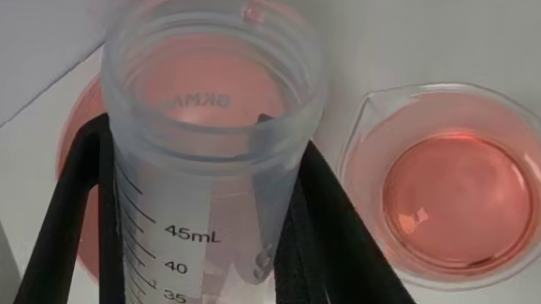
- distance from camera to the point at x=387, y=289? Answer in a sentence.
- Along the camera's viewing axis, the point at x=387, y=289 is 8.6 cm out.
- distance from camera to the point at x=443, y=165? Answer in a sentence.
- Along the camera's viewing axis, the point at x=443, y=165 is 35.4 cm out.
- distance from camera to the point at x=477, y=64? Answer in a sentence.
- Along the camera's viewing axis, the point at x=477, y=64 is 35.8 cm out.
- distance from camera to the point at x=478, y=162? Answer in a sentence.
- Along the camera's viewing axis, the point at x=478, y=162 is 35.0 cm out.
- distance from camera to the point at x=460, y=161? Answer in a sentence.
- Along the camera's viewing axis, the point at x=460, y=161 is 35.2 cm out.
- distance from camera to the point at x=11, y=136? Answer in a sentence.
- Along the camera's viewing axis, the point at x=11, y=136 is 45.2 cm out.
